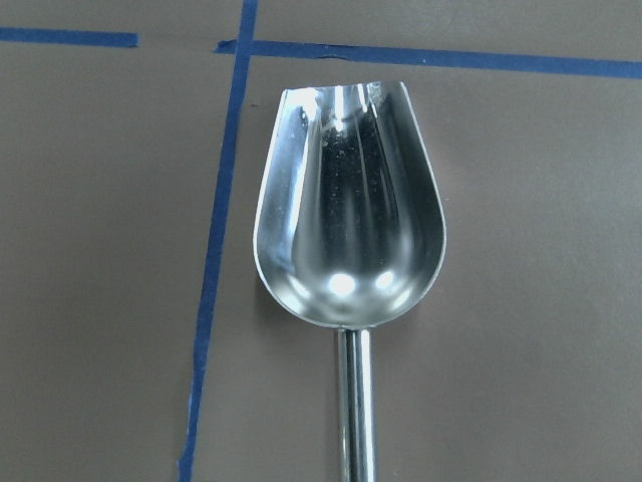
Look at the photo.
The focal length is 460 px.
The camera is separated from the surface at x=489, y=211 by 27.1 cm.
Taking depth into account, the surface at x=51, y=70 and the surface at x=501, y=133 are 29.4 cm apart.
Measured from the camera, the surface at x=39, y=348 is 29.3 cm away.
Relative to the camera, the surface at x=115, y=255 sits at a depth of 29.4 cm.
The segment joining the surface at x=115, y=255 and the surface at x=39, y=348 has a length of 7.6 cm.
Seen from the camera, the surface at x=501, y=133 lies at a depth of 27.5 cm.
